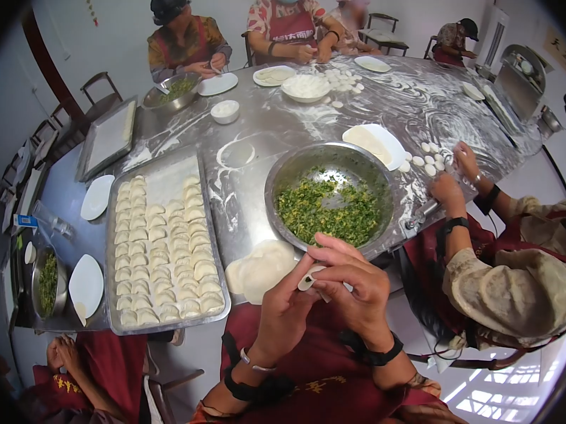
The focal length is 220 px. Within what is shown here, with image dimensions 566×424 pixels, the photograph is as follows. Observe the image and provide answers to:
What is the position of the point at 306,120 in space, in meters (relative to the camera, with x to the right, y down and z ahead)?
(0.078, -0.302, 0.669)

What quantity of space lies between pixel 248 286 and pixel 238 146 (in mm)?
413

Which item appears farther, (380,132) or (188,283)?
(380,132)

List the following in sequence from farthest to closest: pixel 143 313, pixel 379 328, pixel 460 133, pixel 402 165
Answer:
1. pixel 460 133
2. pixel 402 165
3. pixel 143 313
4. pixel 379 328

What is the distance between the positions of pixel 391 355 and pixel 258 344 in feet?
0.62

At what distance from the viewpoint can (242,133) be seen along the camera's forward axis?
26.18 inches

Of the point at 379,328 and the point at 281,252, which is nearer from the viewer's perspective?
the point at 379,328

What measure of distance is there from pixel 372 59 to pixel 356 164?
85.3 cm

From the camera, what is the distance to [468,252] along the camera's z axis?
0.950 feet

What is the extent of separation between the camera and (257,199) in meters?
0.54

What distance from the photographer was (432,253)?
504 mm

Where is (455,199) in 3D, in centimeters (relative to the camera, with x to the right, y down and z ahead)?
(38.6, -2.5, 37.3)

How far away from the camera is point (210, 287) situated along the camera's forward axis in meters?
0.42

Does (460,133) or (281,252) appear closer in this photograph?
(281,252)

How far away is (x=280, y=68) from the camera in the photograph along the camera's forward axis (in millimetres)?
852

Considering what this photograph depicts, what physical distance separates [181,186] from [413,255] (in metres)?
0.69

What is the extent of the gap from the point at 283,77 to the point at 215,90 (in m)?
0.30

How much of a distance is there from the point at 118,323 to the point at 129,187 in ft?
1.34

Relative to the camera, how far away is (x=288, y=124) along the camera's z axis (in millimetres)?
663

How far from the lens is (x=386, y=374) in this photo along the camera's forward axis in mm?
232

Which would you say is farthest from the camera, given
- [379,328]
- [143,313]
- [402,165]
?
[402,165]

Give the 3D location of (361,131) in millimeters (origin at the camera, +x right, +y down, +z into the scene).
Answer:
(241, -245, 603)

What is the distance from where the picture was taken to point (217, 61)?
800mm
